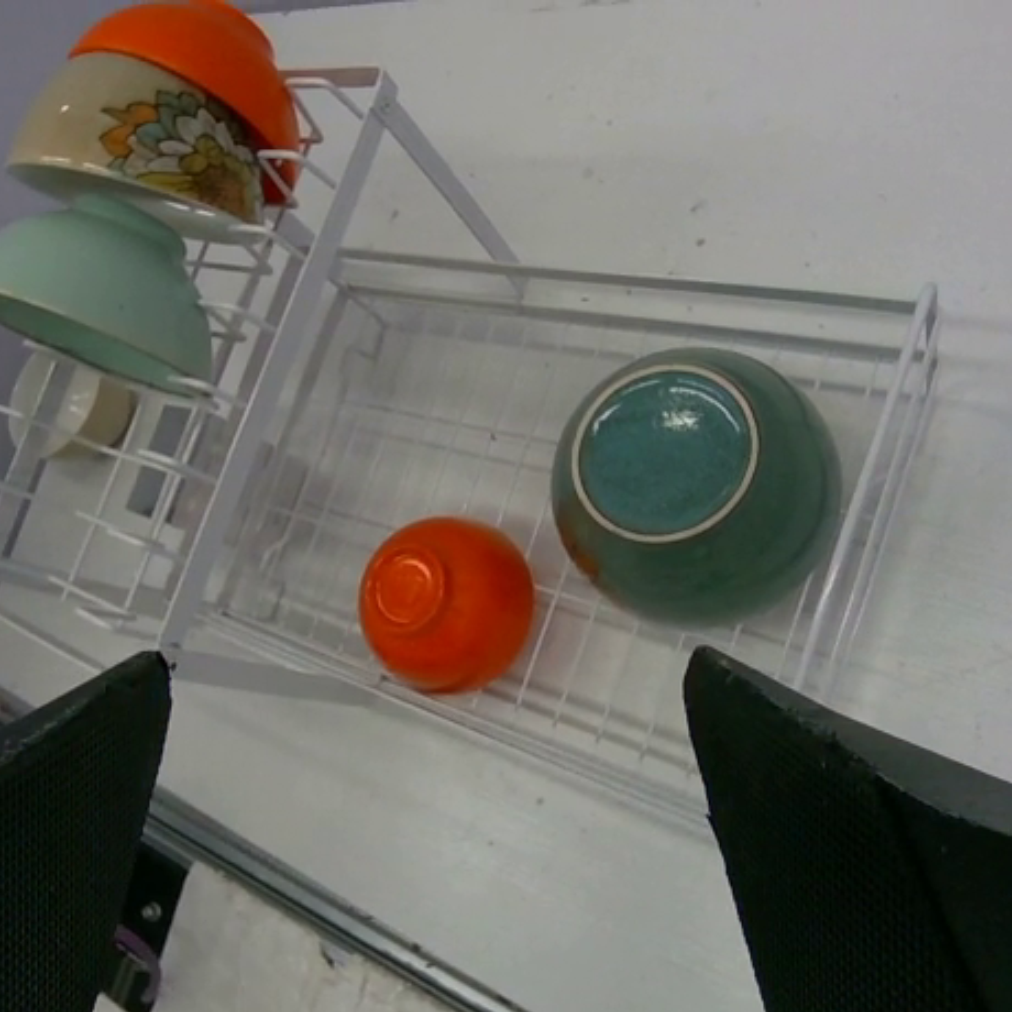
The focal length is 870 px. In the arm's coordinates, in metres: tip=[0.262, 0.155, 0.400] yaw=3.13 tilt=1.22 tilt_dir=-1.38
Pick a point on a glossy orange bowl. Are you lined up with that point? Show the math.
Glossy orange bowl: pixel (445, 588)
Spot straight below the gripper: (775, 752)
Gap right in the image: about -0.154 m
Gap up in the image: about 0.090 m
Image right, in the arm's axes = (cos(yaw), sin(yaw)) = (cos(3.13), sin(3.13)) = (-1.000, 0.012)
Image up, in the arm's axes = (-sin(yaw), cos(yaw)) = (-0.012, -1.000)
Move = gap right * image right + gap up * image up = -0.154 * (-1.000, 0.012) + 0.090 * (-0.012, -1.000) = (0.153, -0.092) m
Target = tip + move = (0.262, 0.155) + (0.153, -0.092) = (0.415, 0.063) m
Distance to move = sqrt(0.153^2 + (-0.092)^2) = 0.179 m
Lined up (within 0.02 m)? 0.179 >= 0.02, so no
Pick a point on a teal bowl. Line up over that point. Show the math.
Teal bowl: pixel (698, 478)
Spot straight below the gripper: (775, 752)
Gap right in the image: about -0.005 m
Gap up in the image: about 0.124 m
Image right, in the arm's axes = (cos(yaw), sin(yaw)) = (cos(3.13), sin(3.13)) = (-1.000, 0.012)
Image up, in the arm's axes = (-sin(yaw), cos(yaw)) = (-0.012, -1.000)
Move = gap right * image right + gap up * image up = -0.005 * (-1.000, 0.012) + 0.124 * (-0.012, -1.000) = (0.004, -0.124) m
Target = tip + move = (0.262, 0.155) + (0.004, -0.124) = (0.266, 0.031) m
Distance to move = sqrt(0.004^2 + (-0.124)^2) = 0.124 m
Lined up before the move (within 0.02 m)? 0.124 >= 0.02, so no
